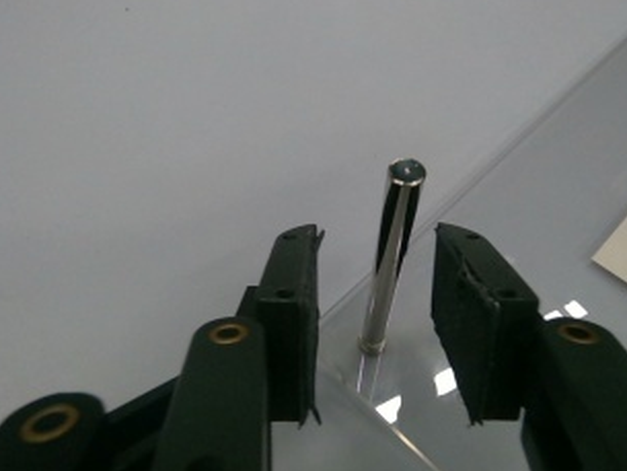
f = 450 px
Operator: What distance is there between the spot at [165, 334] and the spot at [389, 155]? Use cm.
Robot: approx. 10.3 cm
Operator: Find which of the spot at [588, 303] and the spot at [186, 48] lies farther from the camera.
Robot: the spot at [186, 48]
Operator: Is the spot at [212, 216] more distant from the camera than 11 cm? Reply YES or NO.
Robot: YES
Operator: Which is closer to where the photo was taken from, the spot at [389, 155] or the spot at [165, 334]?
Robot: the spot at [165, 334]
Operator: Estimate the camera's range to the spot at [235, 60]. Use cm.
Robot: approx. 21.3 cm
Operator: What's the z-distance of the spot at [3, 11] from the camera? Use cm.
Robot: approx. 24.4 cm
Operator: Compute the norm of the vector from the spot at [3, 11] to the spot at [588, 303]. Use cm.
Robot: approx. 30.8 cm
